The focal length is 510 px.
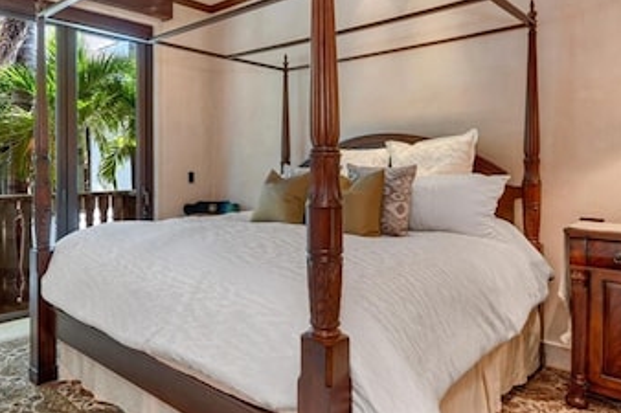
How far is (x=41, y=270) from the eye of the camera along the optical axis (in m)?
2.49

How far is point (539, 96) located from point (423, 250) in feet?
4.84

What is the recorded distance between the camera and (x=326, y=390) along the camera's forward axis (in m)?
1.37

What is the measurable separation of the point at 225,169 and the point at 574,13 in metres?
3.14

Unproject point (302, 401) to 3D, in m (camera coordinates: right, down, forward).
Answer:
(-0.03, 0.52, 1.41)

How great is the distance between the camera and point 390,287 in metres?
1.73

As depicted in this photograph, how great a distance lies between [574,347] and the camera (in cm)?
264

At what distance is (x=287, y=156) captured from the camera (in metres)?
4.29

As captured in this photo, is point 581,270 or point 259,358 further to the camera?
point 581,270

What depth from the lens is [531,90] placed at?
300cm

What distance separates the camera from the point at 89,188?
4.11 metres

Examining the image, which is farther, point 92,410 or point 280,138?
point 280,138

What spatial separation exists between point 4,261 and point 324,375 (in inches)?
129

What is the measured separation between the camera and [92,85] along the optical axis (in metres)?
4.07

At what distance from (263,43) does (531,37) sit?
2.36m

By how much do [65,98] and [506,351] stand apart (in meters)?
3.52

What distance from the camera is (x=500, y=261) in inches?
97.1

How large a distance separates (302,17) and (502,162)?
2.09 meters

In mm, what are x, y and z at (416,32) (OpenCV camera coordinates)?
(713, -1225, 3570)

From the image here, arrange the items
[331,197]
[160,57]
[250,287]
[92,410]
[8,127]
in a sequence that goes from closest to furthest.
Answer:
[331,197]
[250,287]
[92,410]
[8,127]
[160,57]

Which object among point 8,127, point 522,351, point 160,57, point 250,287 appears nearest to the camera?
point 250,287

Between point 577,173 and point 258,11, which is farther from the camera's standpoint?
point 258,11

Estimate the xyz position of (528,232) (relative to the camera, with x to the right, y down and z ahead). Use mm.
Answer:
(1214, 133, 3088)
